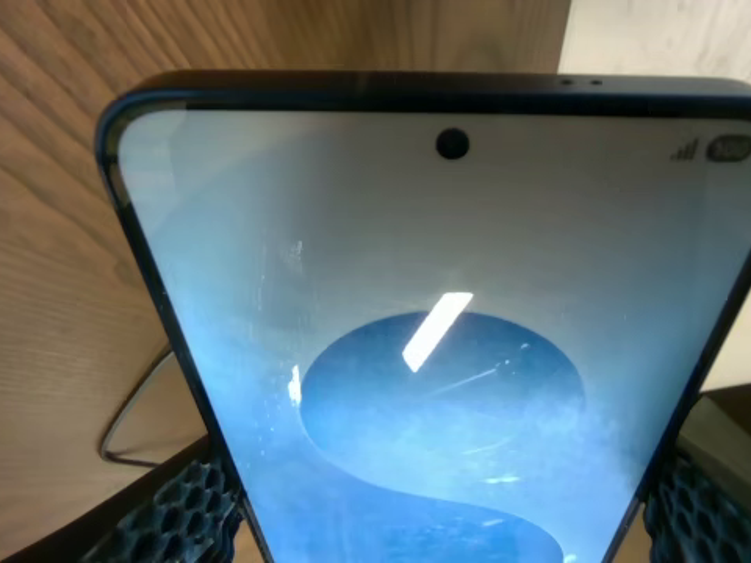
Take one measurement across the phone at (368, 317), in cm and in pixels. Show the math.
Real span: about 7.4 cm
Edge pixels: (161, 317), (734, 317)
Span in pixels = 734 - 161 = 573 px
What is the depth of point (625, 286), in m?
0.061
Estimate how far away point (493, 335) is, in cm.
6.6
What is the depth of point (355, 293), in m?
0.064
